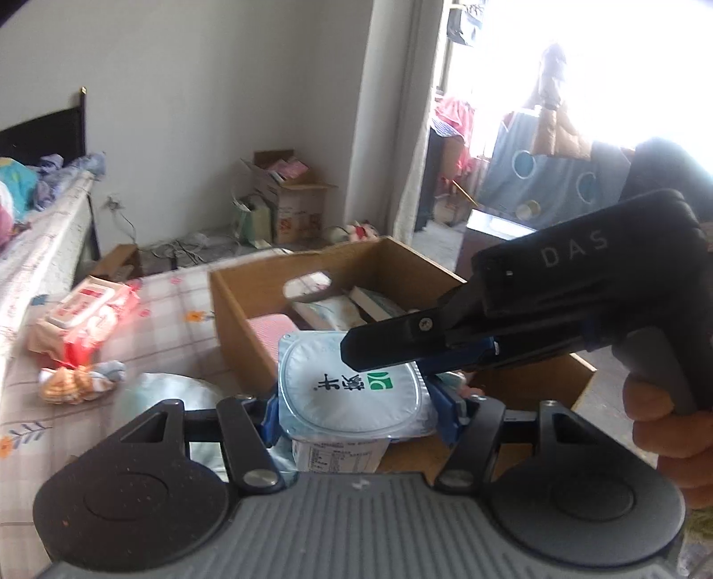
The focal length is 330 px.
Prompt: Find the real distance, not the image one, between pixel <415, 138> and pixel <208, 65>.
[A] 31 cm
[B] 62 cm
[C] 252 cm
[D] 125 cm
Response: D

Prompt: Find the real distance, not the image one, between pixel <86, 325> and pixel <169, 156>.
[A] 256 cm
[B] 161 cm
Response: B

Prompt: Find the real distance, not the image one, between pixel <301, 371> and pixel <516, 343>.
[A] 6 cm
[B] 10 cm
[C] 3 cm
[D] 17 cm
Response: B

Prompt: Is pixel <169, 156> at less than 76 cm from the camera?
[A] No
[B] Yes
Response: A

